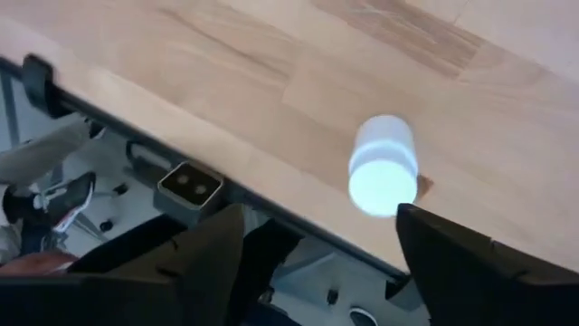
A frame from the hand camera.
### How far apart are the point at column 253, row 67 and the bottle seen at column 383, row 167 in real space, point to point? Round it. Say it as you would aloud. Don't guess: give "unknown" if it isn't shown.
thirteen centimetres

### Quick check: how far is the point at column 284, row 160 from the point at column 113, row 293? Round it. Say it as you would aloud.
twenty-one centimetres

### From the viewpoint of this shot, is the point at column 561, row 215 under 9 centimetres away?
nope

